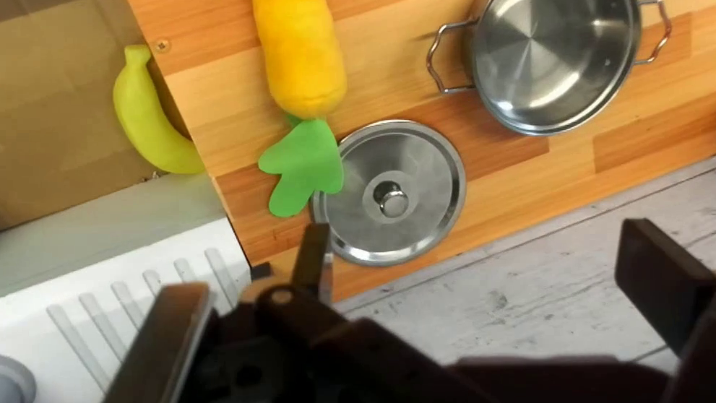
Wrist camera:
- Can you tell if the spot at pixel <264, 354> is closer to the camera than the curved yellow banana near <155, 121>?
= Yes
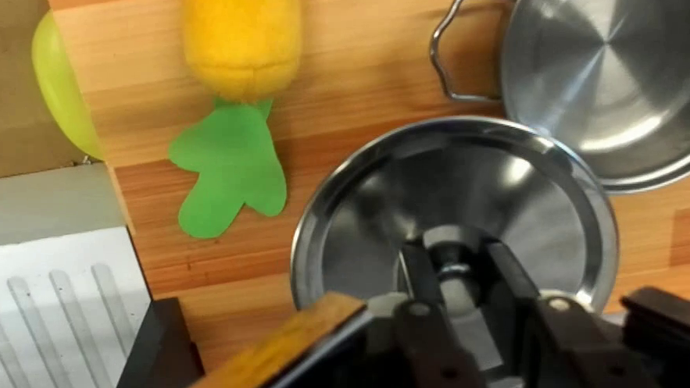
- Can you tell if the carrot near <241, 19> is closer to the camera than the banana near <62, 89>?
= Yes
